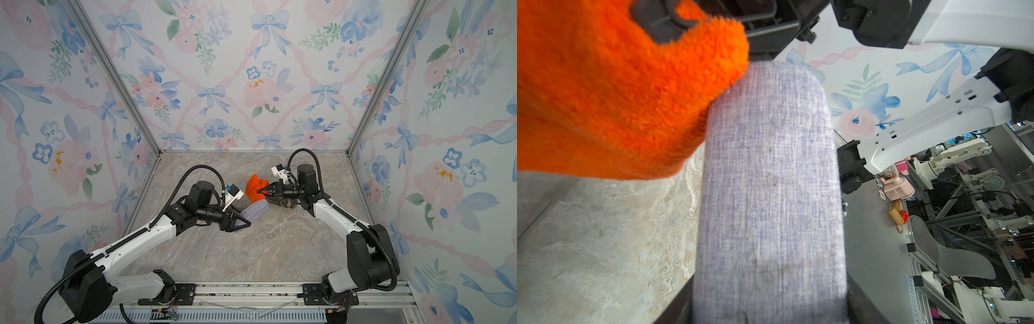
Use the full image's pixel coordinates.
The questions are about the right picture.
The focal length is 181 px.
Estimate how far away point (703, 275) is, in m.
0.06
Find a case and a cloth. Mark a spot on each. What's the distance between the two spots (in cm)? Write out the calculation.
Case: pixel (769, 182), depth: about 6.8 cm
Cloth: pixel (615, 98), depth: about 5.8 cm
Difference in the image plane: about 5.6 cm
Depth difference = 6.8 - 5.8 = 1.0 cm
Distance = sqrt(difference in the image plane^2 + depth difference^2) = sqrt(5.6^2 + 1.0^2) = 5.7 cm
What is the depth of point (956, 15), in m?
0.17
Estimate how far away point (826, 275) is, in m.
0.07
